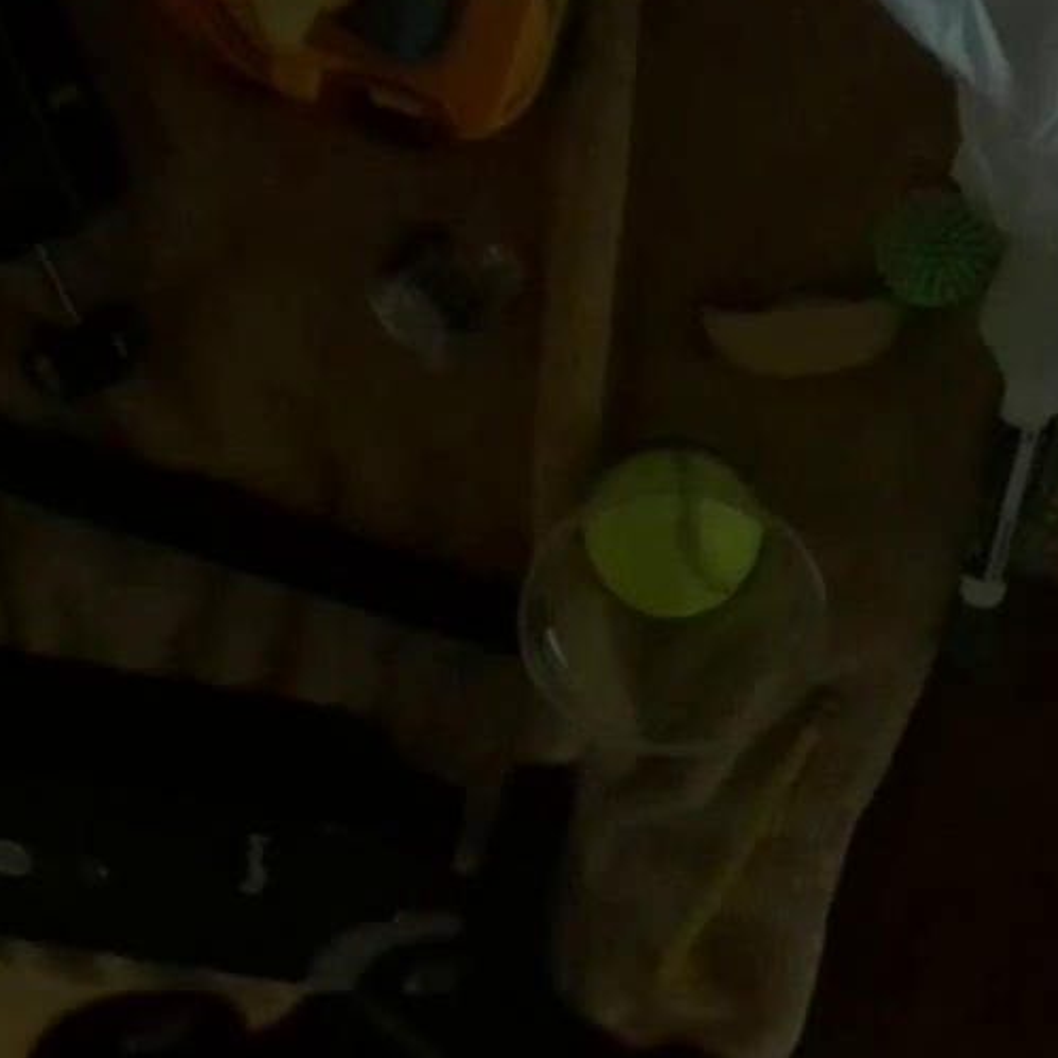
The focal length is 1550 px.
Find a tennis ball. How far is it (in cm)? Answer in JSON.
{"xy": [668, 524], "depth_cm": 51.4}
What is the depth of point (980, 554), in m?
0.580
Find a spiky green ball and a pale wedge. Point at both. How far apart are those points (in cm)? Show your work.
Spiky green ball: at (938, 247), depth ≈ 49.9 cm
Pale wedge: at (806, 338), depth ≈ 52.8 cm
Difference in the image plane ≈ 4.7 cm
Depth difference = 52.8 - 49.9 = 2.9 cm
Total distance = √(difference in the image plane² + depth difference²) = √(4.7² + 2.9²) = 5.5 cm
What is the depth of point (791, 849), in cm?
65.8
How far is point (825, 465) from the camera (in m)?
0.567
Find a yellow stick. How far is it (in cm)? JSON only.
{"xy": [738, 857], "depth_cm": 65.1}
